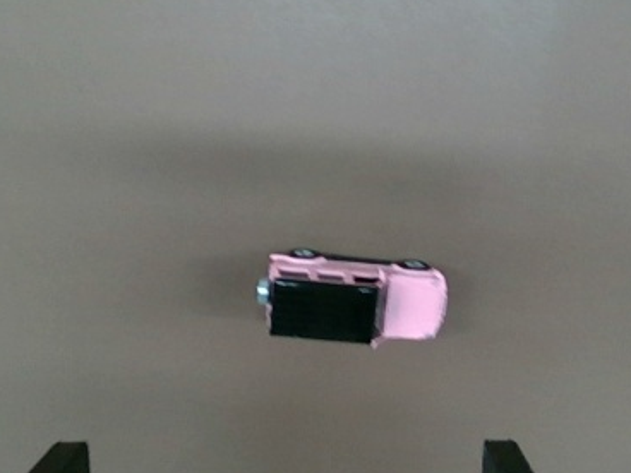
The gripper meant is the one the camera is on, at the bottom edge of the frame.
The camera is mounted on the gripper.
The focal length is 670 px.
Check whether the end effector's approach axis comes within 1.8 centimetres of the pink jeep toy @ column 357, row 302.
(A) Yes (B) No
(B) No
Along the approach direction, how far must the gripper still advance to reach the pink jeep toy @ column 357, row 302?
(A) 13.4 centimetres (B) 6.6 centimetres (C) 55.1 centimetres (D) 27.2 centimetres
(D) 27.2 centimetres
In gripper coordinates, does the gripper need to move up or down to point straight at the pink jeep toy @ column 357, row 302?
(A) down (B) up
(A) down
